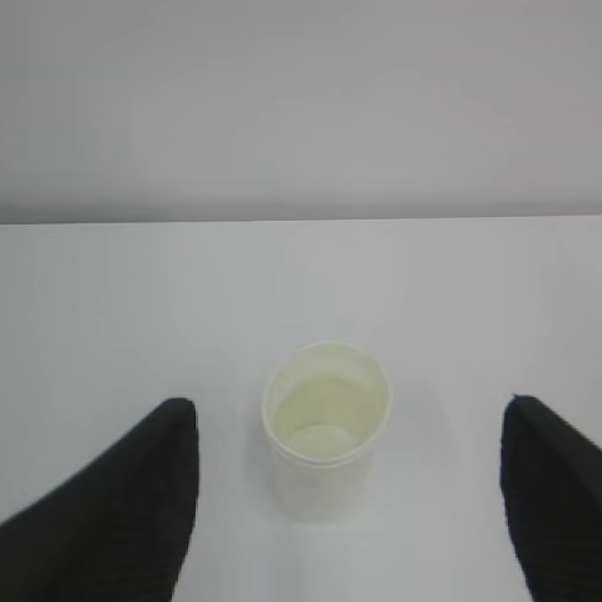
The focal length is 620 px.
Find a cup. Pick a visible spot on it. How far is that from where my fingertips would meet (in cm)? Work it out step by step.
Where the fingertips would meet: pixel (352, 462), depth ≈ 12.0 cm
Cup: pixel (329, 400), depth ≈ 38.2 cm
Forward = object depth − fingertip depth = 38.2 − 12.0 = 26.2 cm
Right of the fingertips ≈ -0.9 cm
Down from the fingertips ≈ 3.9 cm
Distance = √(forward² + right² + down²) = √(26.2² + (-0.9)² + 3.9²) = 26.5 cm
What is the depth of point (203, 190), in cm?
57.8
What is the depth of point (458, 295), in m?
0.505
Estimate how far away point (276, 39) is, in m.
0.468
